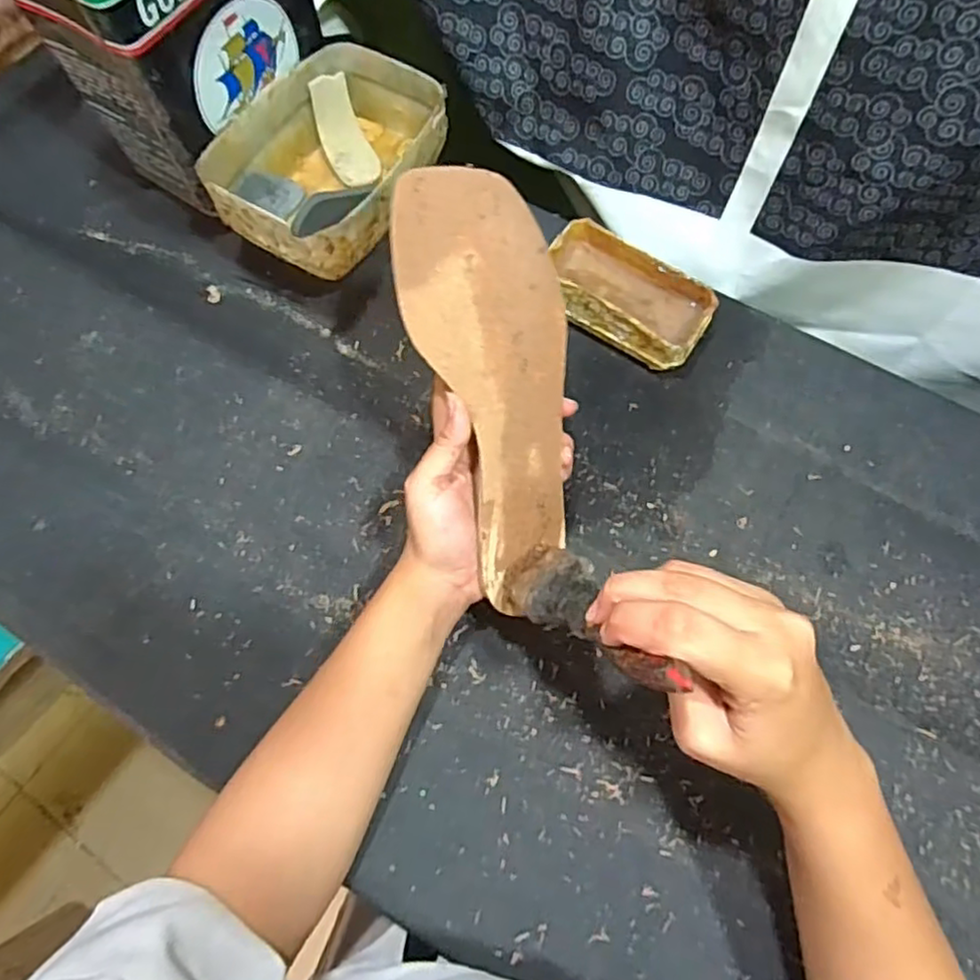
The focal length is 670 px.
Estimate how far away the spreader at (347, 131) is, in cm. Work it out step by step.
Edges: (319, 75), (365, 187)
Actual span: about 10.1 cm
Span in the image = sqrt((365 - 319)^2 + (187 - 75)^2) = 121 px
Depth = focal length * actual span / span in the image = 670 * 10.1 / 121 = 55.9 cm
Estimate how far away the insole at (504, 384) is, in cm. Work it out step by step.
Edges: (408, 171), (518, 613)
Actual span: about 24.6 cm
Span in the image = sqrt((518 - 408)^2 + (613 - 171)^2) = 455 px
Depth = focal length * actual span / span in the image = 670 * 24.6 / 455 = 36.2 cm
